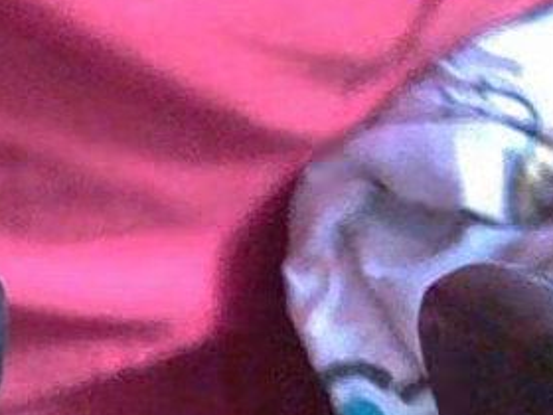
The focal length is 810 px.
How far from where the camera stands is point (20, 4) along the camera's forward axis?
156mm

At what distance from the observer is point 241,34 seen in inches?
8.49

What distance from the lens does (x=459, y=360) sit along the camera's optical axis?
0.097 metres

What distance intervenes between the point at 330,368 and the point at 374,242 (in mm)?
67

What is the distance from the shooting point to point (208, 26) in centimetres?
20.1

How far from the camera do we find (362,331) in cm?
39.0

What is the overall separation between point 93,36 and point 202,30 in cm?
3.4

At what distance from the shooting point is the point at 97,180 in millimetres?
235

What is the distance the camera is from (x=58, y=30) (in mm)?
167

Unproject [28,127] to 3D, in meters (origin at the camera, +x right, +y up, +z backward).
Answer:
(-0.061, 0.020, -0.191)

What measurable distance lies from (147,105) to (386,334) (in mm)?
214

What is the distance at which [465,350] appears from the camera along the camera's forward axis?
9.5 centimetres

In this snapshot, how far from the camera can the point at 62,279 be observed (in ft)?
0.886

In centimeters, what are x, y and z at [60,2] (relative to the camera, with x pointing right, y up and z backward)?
(-4.5, 4.2, -16.1)

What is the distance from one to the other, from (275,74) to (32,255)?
0.313 ft

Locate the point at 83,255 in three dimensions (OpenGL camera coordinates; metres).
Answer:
(-0.068, -0.017, -0.271)

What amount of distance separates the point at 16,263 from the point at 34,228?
16 mm
